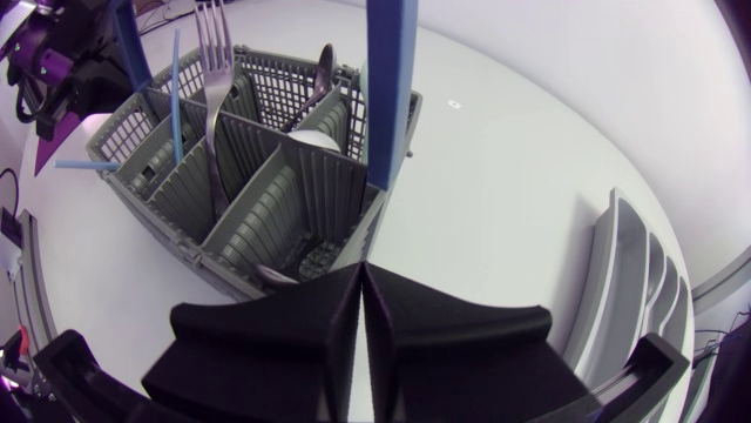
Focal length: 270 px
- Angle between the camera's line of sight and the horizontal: 59°
